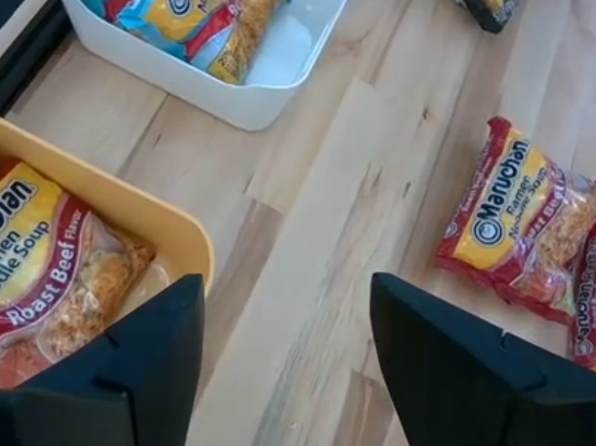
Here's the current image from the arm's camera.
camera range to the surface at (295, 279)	36.8 cm
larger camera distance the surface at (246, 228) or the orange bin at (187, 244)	The surface at (246, 228)
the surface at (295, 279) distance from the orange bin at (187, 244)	10.2 cm
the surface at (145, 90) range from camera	37.5 cm
